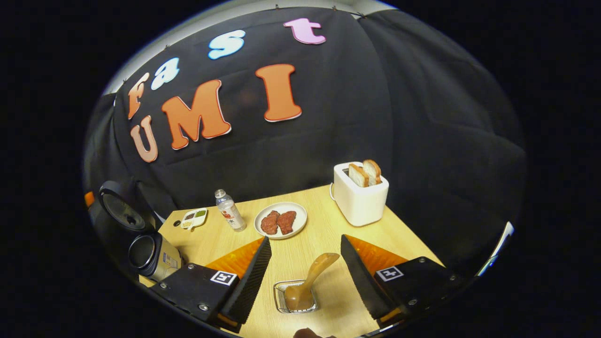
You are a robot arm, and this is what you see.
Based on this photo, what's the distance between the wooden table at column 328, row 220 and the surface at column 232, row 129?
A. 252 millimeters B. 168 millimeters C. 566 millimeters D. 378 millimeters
C
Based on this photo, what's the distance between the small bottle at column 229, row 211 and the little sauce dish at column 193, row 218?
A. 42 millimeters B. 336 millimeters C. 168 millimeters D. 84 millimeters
B
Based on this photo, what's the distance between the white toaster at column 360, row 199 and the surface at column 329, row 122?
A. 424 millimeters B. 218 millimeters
A
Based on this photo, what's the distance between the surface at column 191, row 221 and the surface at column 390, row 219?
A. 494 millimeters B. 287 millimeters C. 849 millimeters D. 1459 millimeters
C
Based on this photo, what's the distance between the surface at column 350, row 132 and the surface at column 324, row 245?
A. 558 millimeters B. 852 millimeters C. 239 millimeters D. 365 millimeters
A
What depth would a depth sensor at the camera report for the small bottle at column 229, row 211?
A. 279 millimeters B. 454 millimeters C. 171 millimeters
B
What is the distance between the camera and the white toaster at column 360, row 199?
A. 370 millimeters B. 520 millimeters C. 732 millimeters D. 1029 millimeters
A
